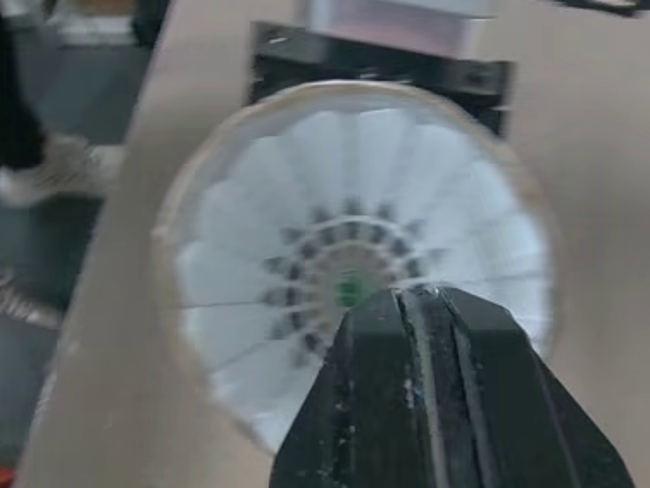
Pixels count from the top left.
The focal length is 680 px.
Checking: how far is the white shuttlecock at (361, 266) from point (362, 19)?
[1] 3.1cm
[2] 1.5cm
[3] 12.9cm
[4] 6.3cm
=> [4] 6.3cm
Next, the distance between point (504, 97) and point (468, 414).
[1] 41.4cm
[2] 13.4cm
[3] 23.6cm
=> [2] 13.4cm
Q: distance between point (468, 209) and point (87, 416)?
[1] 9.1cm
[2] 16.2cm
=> [2] 16.2cm
